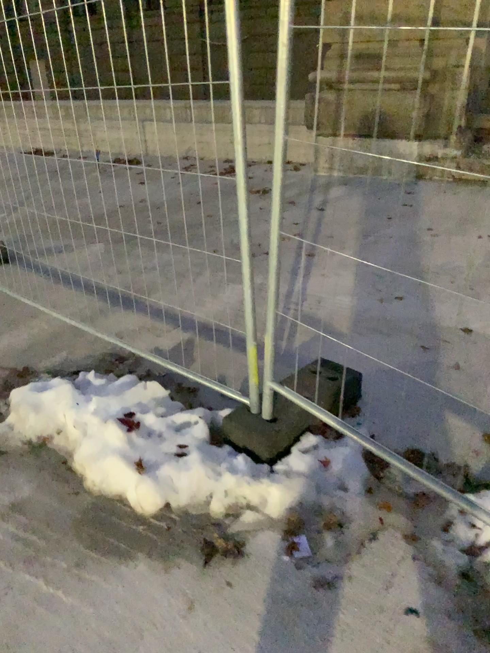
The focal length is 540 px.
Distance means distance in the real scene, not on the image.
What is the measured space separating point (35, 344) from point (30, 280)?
1.47ft

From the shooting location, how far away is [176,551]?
173 centimetres

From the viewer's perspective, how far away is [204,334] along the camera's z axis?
10.1 feet

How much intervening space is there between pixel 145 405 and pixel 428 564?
1232 mm

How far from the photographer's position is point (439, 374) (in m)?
2.68

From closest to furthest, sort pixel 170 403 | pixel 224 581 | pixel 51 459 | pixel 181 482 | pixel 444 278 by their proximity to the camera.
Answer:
pixel 224 581 → pixel 181 482 → pixel 51 459 → pixel 170 403 → pixel 444 278

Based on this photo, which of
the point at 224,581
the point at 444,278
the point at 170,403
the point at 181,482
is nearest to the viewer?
the point at 224,581

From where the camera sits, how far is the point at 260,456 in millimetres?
2062

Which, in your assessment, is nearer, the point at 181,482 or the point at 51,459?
the point at 181,482

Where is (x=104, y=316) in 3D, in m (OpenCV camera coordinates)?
(-0.76, -0.02, 2.94)

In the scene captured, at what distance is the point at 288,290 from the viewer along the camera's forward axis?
3.71 metres

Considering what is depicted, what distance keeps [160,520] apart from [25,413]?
925 mm

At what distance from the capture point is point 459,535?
1713mm

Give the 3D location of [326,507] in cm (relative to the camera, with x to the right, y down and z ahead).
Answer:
(28, 65, 185)

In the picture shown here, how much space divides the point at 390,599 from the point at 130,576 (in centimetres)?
77

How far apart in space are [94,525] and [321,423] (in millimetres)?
954

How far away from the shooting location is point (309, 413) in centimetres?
204

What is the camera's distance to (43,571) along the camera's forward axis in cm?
168

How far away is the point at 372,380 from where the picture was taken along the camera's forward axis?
2.61m

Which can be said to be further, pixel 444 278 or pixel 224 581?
pixel 444 278

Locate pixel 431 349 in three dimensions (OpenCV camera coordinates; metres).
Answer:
(0.99, 0.16, 2.86)

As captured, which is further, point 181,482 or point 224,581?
point 181,482

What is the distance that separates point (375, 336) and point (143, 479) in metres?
1.61
